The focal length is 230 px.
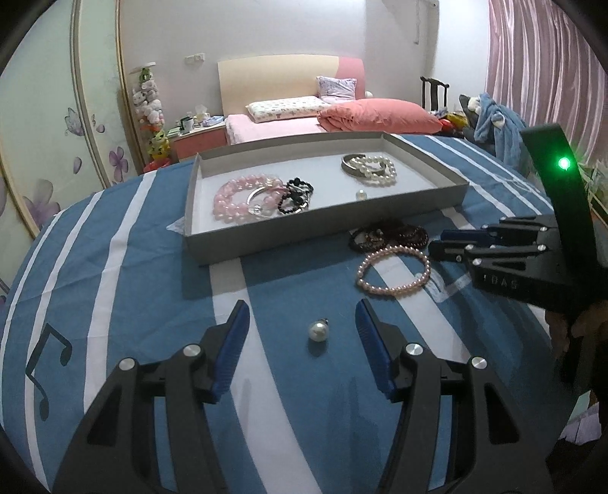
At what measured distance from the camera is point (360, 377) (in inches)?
4.83

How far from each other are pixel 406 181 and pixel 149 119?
2.04m

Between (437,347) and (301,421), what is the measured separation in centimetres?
10.2

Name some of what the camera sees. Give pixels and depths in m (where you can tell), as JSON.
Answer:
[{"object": "bed", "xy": [304, 110], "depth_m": 1.629}, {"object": "black bracelet", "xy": [296, 196]}, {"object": "loose pearl", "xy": [318, 331], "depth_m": 0.137}, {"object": "nightstand", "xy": [198, 139], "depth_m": 1.601}, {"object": "grey tray", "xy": [323, 218], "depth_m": 0.193}]

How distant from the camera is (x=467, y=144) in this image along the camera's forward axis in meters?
0.52

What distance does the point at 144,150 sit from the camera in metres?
1.63

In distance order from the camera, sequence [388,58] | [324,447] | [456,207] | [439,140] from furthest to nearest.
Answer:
[388,58] → [439,140] → [456,207] → [324,447]

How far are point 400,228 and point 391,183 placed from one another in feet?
0.34

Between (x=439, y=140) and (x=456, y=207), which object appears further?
(x=439, y=140)

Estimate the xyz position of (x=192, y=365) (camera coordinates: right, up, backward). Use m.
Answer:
(-0.037, -0.040, -0.066)

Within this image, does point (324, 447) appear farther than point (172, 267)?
No

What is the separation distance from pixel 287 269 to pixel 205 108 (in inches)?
84.19

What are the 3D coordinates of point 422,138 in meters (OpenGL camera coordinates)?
(0.296, 0.272, -0.479)

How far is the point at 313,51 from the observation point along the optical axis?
1.66 m

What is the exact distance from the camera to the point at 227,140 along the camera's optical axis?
5.523 feet

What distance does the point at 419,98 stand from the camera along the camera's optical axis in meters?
2.34

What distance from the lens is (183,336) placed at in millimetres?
140

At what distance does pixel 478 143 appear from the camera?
1.42 metres
